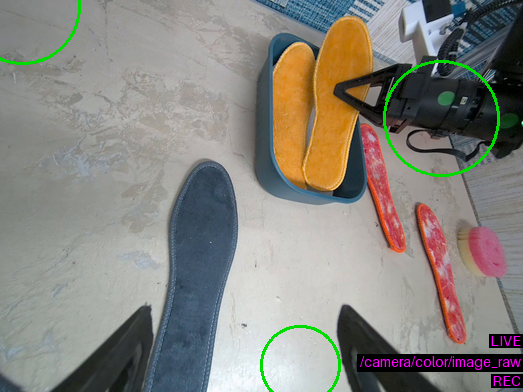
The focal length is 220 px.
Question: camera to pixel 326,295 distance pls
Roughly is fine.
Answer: Around 32 centimeters.

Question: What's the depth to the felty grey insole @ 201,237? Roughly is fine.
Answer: Roughly 25 centimeters.

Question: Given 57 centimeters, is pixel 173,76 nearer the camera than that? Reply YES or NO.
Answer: YES.

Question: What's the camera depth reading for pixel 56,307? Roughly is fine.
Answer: Depth: 19 centimeters.

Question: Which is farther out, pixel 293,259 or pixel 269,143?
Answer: Pixel 293,259 lies farther out.

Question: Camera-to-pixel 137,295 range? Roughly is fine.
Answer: I'd say 22 centimeters.

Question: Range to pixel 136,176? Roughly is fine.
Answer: Its depth is about 24 centimeters.

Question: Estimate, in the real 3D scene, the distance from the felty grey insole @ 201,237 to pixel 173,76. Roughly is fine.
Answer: That's roughly 21 centimeters.

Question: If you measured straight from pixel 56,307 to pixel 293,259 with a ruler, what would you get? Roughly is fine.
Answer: approx 26 centimeters

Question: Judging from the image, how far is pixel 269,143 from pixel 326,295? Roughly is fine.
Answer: About 22 centimeters apart.

